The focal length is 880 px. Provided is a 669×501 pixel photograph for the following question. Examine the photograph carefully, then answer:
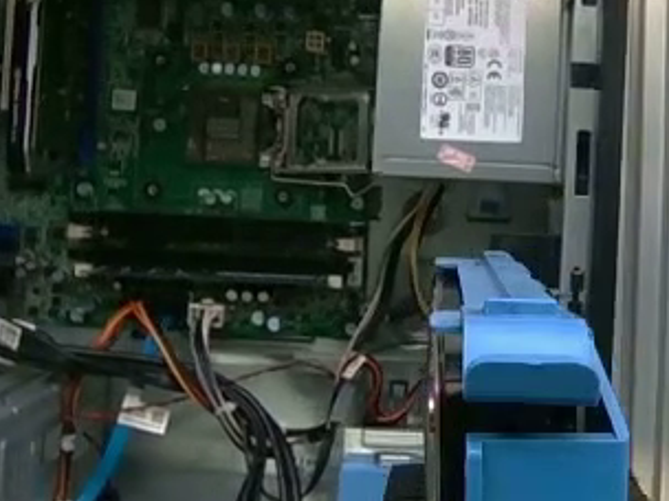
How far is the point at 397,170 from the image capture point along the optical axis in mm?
363

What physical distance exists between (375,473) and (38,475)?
0.181 metres

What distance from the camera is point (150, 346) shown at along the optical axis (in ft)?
1.583

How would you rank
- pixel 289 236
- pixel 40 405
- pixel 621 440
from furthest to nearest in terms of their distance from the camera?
pixel 289 236 → pixel 40 405 → pixel 621 440

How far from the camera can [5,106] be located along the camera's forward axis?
511mm

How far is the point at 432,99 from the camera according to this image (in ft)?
1.180

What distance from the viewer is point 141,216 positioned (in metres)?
0.514

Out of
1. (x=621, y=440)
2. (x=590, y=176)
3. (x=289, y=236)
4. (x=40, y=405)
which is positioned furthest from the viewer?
(x=289, y=236)

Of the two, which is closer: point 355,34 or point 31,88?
point 31,88

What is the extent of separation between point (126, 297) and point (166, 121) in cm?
10.2

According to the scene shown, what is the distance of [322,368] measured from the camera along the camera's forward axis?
52.0cm

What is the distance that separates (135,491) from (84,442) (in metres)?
0.080

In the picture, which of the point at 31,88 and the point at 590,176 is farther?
the point at 31,88

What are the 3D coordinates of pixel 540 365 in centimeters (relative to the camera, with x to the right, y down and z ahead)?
(2.6, 1.4, 10.9)

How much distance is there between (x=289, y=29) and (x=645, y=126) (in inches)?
8.68

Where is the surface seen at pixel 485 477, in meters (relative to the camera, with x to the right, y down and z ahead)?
(0.019, 0.028, 0.111)

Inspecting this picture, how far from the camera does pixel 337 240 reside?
0.493 metres

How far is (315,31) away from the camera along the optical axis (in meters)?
0.502

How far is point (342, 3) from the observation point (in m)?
0.500

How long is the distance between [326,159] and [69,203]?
0.490ft

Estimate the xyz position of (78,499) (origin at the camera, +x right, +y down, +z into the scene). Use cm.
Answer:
(-12.9, 12.6, 47.8)

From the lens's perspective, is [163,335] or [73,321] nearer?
[163,335]

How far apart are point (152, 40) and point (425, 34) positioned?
8.33 inches
